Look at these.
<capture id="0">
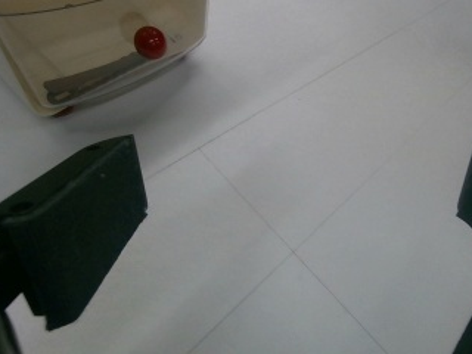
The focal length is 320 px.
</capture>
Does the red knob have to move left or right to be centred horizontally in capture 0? right
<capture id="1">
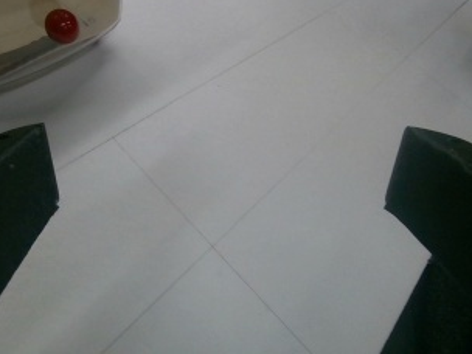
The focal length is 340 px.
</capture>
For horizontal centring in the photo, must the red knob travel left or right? right
